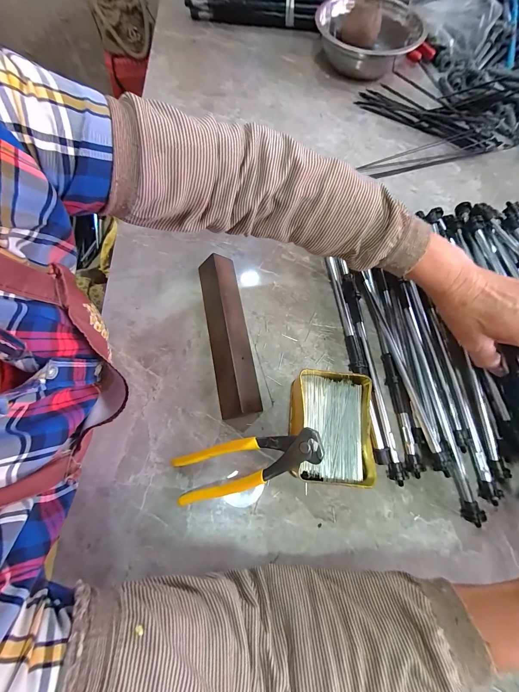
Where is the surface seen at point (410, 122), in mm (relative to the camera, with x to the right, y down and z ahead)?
(275, -408, 504)

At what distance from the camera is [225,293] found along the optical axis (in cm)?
36.6

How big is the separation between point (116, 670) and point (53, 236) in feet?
0.92

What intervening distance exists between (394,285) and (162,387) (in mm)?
330

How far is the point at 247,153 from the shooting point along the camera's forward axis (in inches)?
9.17

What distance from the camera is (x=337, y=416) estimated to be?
303 millimetres

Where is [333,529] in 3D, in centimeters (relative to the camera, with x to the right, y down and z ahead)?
(7.9, 19.5, 29.3)

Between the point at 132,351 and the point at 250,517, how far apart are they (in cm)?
24.3

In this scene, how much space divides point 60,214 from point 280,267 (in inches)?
10.63

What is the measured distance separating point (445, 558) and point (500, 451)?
0.429 feet

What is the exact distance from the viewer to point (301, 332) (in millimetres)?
370

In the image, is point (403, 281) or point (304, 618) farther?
point (403, 281)

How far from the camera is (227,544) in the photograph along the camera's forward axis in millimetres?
289

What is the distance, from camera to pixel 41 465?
0.22 metres

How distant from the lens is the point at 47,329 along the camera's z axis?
23.4 centimetres

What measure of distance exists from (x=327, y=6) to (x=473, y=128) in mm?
375

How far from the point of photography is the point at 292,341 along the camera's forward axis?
0.37 m

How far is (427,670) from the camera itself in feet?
0.61

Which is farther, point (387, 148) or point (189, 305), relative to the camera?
point (387, 148)

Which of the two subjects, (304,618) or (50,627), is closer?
(50,627)

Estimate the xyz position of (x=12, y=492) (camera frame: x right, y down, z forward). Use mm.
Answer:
(-164, 97, 183)

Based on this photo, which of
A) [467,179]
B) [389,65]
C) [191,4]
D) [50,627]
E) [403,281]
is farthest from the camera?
[191,4]

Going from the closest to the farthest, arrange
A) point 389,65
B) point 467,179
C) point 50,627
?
point 50,627 < point 467,179 < point 389,65
